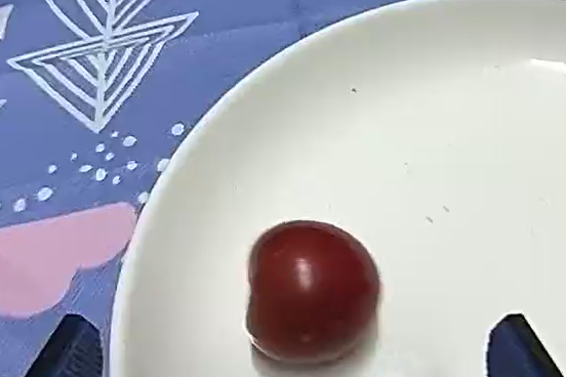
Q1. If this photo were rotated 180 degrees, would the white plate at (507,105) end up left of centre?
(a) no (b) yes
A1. b

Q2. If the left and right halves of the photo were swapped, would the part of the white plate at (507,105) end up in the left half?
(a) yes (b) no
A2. a

